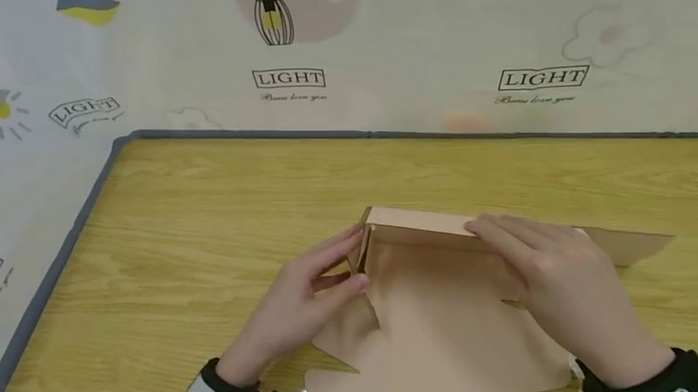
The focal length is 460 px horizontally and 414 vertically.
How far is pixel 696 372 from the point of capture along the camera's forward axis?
0.353 meters

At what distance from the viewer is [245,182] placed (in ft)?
2.066

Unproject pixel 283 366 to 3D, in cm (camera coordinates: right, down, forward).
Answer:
(-7.0, 19.6, 49.3)

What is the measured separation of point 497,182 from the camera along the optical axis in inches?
23.62

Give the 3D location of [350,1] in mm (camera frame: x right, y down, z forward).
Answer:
(2, -222, 457)

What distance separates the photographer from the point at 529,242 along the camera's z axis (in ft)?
1.238

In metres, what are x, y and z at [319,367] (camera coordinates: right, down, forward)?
(-0.032, 0.194, 0.488)

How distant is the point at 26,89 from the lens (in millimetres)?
492

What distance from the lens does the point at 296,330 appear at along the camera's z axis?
1.309 ft

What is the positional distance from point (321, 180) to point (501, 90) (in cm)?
25.4

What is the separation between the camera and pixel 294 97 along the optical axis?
59.1 cm

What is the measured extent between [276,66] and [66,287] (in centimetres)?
40.7

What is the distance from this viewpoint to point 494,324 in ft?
1.664

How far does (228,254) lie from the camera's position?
22.46 inches

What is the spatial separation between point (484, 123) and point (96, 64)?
1.603ft

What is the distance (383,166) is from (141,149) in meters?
0.367
